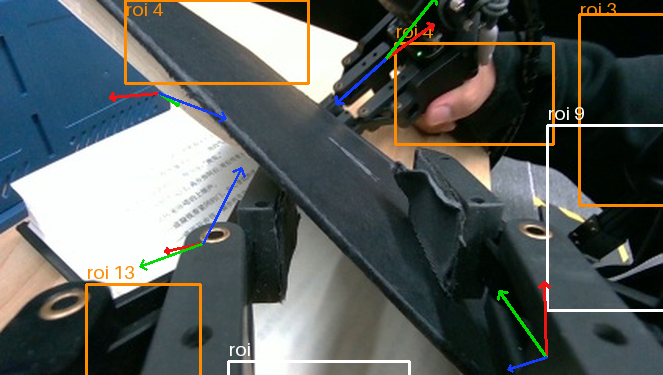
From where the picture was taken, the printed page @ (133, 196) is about 7.6 inches away.
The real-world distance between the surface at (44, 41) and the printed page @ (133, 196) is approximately 3.3 inches.
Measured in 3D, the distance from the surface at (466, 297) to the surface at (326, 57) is 13.9 inches.
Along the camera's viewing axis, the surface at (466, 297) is 3.3 inches out.
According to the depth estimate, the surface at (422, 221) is 3.9 inches from the camera.
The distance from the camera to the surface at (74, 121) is 6.9 inches.
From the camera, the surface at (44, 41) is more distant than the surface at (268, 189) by 2.3 inches.
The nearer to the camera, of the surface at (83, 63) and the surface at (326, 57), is the surface at (83, 63).
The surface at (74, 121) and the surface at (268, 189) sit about 6.0 inches from each other.
